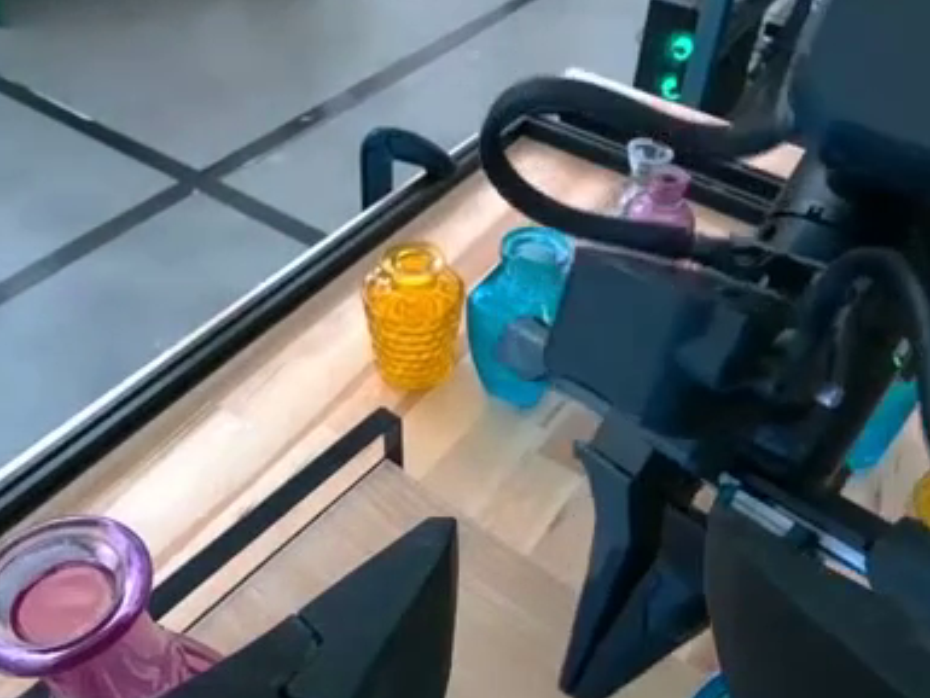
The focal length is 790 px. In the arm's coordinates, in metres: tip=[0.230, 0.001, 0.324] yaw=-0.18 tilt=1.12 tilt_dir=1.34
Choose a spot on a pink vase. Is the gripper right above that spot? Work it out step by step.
Pink vase: pixel (59, 626)
Where the gripper would land: below the picture
Gap right in the picture: about -0.095 m
Gap up in the picture: about 0.011 m
Picture right, in the arm's axes = (cos(yaw), sin(yaw)) = (cos(-0.18), sin(-0.18)) = (0.984, -0.179)
Picture up, in the arm's axes = (-sin(yaw), cos(yaw)) = (0.179, 0.984)
Move = gap right * picture right + gap up * picture up = -0.095 * (0.984, -0.179) + 0.011 * (0.179, 0.984) = (-0.092, 0.028) m
Target = tip + move = (0.230, 0.001) + (-0.092, 0.028) = (0.138, 0.029) m
Length of the move = sqrt((-0.092)^2 + 0.028^2) = 0.096 m
Lined up (within 0.02 m)? 0.096 >= 0.02, so no
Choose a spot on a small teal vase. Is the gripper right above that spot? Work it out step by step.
Small teal vase: pixel (520, 291)
Where the gripper would land: below the picture
Gap right in the picture: about 0.010 m
Gap up in the picture: about 0.355 m
Picture right, in the arm's axes = (cos(yaw), sin(yaw)) = (cos(-0.18), sin(-0.18)) = (0.984, -0.179)
Picture up, in the arm's axes = (-sin(yaw), cos(yaw)) = (0.179, 0.984)
Move = gap right * picture right + gap up * picture up = 0.010 * (0.984, -0.179) + 0.355 * (0.179, 0.984) = (0.073, 0.348) m
Target = tip + move = (0.230, 0.001) + (0.073, 0.348) = (0.303, 0.349) m
Length of the move = sqrt(0.073^2 + 0.348^2) = 0.356 m
Lined up (within 0.02 m)? 0.356 >= 0.02, so no
